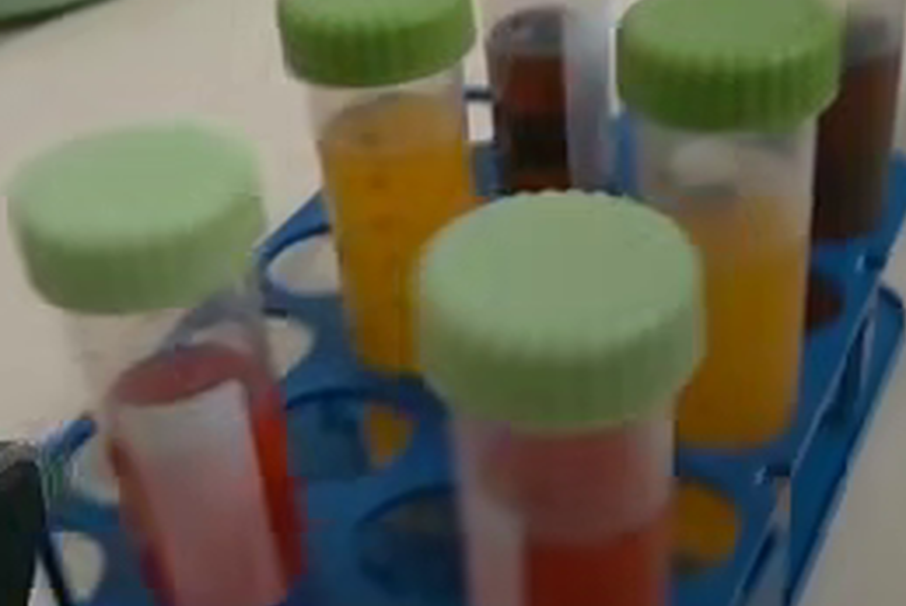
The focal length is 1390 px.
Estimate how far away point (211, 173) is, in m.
0.190
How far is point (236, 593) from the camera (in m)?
0.220
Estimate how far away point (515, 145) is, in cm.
30.9
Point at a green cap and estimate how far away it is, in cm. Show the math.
Pixel: (557, 303)
Edges: (421, 311), (701, 311)
Apparent span = 701 - 421 = 280 px
Physical span ≈ 3.2 cm
Distance = focal length × physical span / apparent span = 1390 × 3.2 / 280 = 15.9 cm
